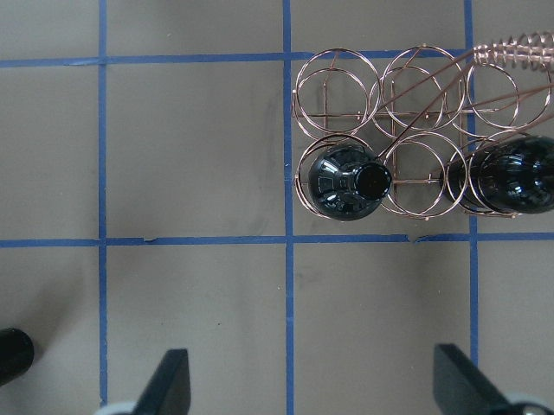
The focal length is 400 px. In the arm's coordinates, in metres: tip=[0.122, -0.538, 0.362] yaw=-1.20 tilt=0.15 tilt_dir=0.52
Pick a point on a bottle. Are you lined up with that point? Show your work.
Bottle: pixel (349, 181)
Spot straight below the gripper: (296, 267)
Gap right in the picture ≈ 0.035 m
Gap up in the picture ≈ 0.083 m
Picture right, in the arm's axes = (cos(yaw), sin(yaw)) = (cos(-1.20), sin(-1.20)) = (0.362, -0.932)
Picture up, in the arm's axes = (-sin(yaw), cos(yaw)) = (0.932, 0.362)
Move = gap right × picture right + gap up × picture up = 0.035 × (0.362, -0.932) + 0.083 × (0.932, 0.362) = (0.090, -0.003) m
New position = tip + move = (0.122, -0.538) + (0.090, -0.003) = (0.212, -0.541) m
Distance to move = √(0.090² + (-0.003)²) = 0.090 m
Lined up (within 0.02 m)? 0.090 ≥ 0.02, so no
